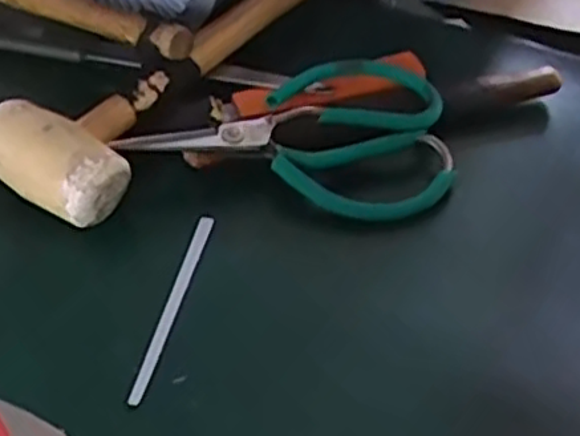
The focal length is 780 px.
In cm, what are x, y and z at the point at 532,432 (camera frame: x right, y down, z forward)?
(10.7, 9.5, 34.3)

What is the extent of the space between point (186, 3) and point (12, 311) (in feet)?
0.697

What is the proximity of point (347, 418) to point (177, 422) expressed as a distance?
0.073 m

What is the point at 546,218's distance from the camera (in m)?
0.424

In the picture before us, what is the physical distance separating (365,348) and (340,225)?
8.4cm

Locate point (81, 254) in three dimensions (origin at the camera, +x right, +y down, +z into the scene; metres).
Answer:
(-0.105, 0.018, 0.398)

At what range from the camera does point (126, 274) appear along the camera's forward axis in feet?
1.274

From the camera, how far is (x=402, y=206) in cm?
41.5

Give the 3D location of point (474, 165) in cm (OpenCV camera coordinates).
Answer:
(10.5, -3.0, 44.4)

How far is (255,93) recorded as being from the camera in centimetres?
46.1

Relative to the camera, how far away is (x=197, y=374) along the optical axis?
0.346 meters

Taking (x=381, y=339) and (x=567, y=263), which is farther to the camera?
(x=567, y=263)

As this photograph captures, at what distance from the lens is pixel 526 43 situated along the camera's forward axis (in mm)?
535

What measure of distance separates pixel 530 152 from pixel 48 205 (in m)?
0.267

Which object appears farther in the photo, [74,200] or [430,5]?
[430,5]

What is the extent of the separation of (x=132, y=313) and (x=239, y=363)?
5.9 cm

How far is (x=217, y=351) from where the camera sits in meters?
0.354

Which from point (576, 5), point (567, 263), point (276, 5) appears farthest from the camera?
point (576, 5)

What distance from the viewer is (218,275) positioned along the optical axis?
38.4 centimetres

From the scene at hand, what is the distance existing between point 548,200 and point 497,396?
0.422 ft

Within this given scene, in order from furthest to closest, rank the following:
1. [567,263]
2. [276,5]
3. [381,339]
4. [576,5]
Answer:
1. [576,5]
2. [276,5]
3. [567,263]
4. [381,339]

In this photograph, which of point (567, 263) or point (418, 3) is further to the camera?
point (418, 3)

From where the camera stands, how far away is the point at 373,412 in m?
0.342
